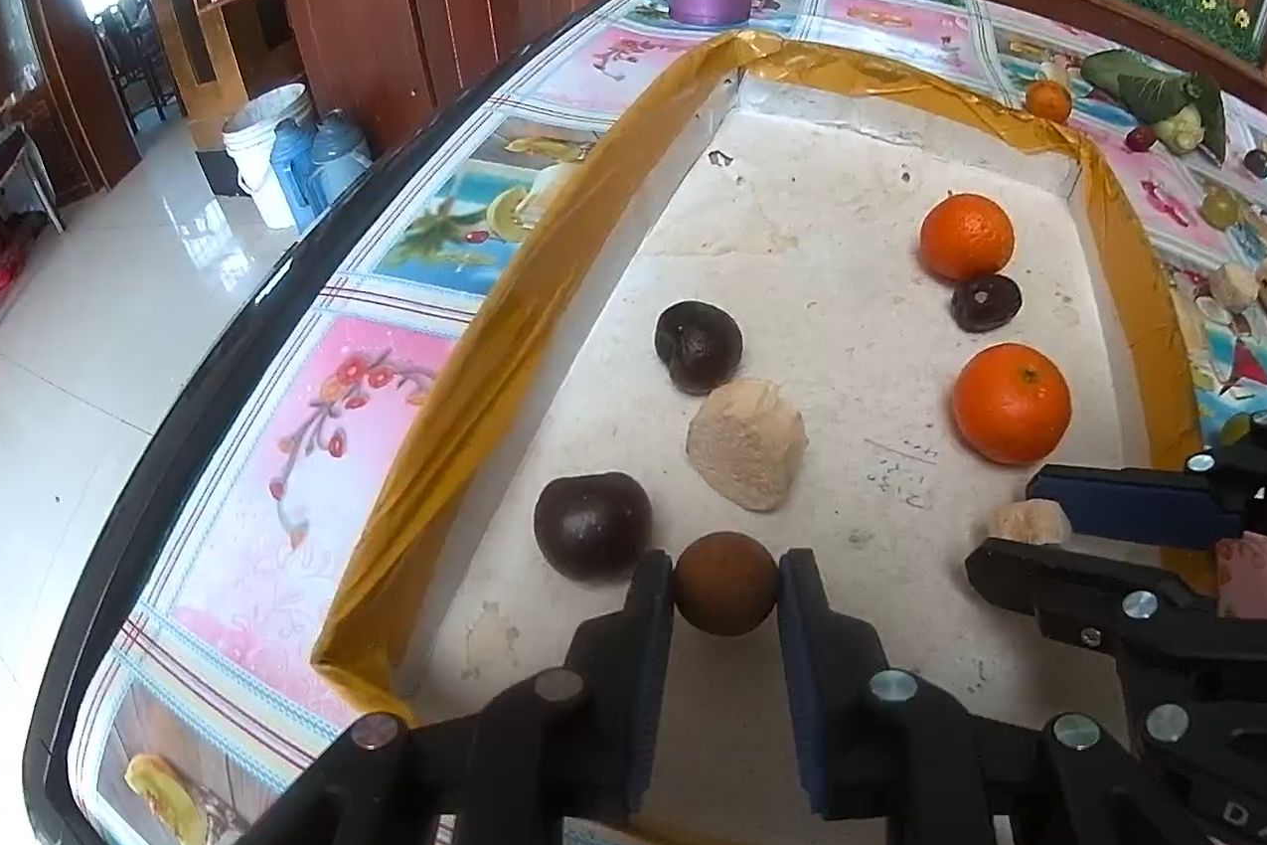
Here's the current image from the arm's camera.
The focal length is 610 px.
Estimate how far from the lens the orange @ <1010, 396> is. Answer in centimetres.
The orange @ <1010, 396> sits about 15.0 centimetres away.
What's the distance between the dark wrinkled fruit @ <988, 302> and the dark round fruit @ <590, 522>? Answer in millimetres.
I get 146 millimetres.
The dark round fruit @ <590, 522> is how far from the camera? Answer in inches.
Maybe 5.1 inches.
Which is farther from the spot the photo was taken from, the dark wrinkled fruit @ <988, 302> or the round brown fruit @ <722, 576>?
The dark wrinkled fruit.
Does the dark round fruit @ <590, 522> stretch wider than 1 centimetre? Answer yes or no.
yes
